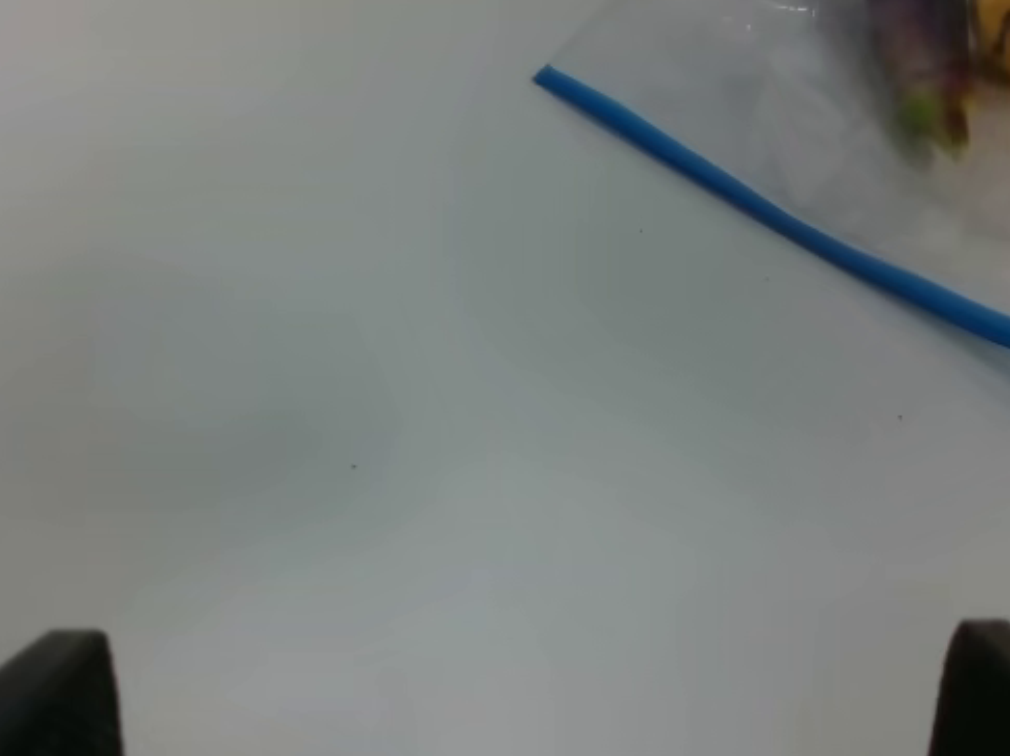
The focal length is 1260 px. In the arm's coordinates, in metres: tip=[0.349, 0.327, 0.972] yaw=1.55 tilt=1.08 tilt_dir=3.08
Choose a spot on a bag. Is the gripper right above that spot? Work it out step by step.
Bag: pixel (728, 61)
Going straight down, the gripper lands: below the image
Offset right in the image ≈ 0.091 m
Offset up in the image ≈ 0.315 m
Image right, in the arm's axes = (cos(yaw), sin(yaw)) = (cos(1.55), sin(1.55)) = (0.021, 1.000)
Image up, in the arm's axes = (-sin(yaw), cos(yaw)) = (-1.000, 0.021)
Move = offset right * image right + offset up * image up = 0.091 * (0.021, 1.000) + 0.315 * (-1.000, 0.021) = (-0.313, 0.098) m
New position = tip + move = (0.349, 0.327) + (-0.313, 0.098) = (0.036, 0.425) m
Length of the move = sqrt((-0.313)^2 + 0.098^2) = 0.328 m
Lined up (within 0.02 m)? 0.328 >= 0.02, so no
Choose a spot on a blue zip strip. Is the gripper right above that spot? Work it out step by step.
Blue zip strip: pixel (1006, 331)
Going straight down, the gripper lands: below the image
Offset right in the image ≈ 0.159 m
Offset up in the image ≈ 0.194 m
Image right, in the arm's axes = (cos(yaw), sin(yaw)) = (cos(1.55), sin(1.55)) = (0.021, 1.000)
Image up, in the arm's axes = (-sin(yaw), cos(yaw)) = (-1.000, 0.021)
Move = offset right * image right + offset up * image up = 0.159 * (0.021, 1.000) + 0.194 * (-1.000, 0.021) = (-0.191, 0.163) m
New position = tip + move = (0.349, 0.327) + (-0.191, 0.163) = (0.158, 0.490) m
Length of the move = sqrt((-0.191)^2 + 0.163^2) = 0.251 m
Lined up (within 0.02 m)? 0.251 >= 0.02, so no
